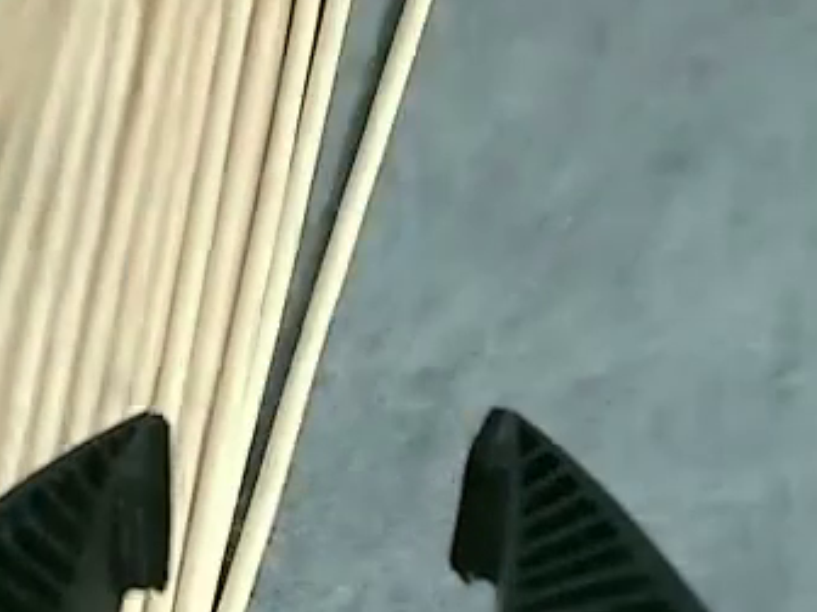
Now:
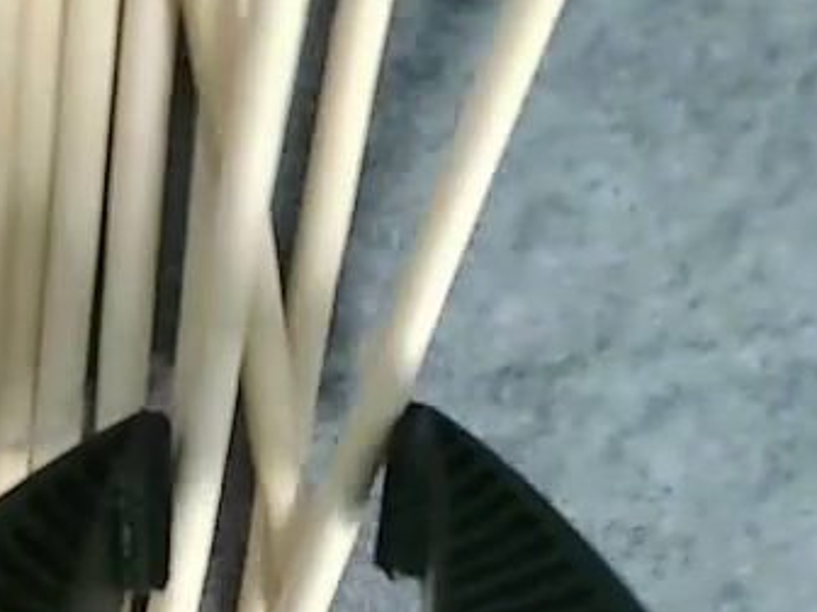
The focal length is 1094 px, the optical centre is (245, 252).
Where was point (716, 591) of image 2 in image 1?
hidden
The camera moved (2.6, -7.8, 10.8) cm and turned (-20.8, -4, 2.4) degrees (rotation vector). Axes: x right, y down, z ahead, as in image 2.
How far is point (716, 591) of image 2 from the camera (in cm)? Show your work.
In image 1: hidden, so can't triangulate
Estimated depth ≈ 15.1 cm
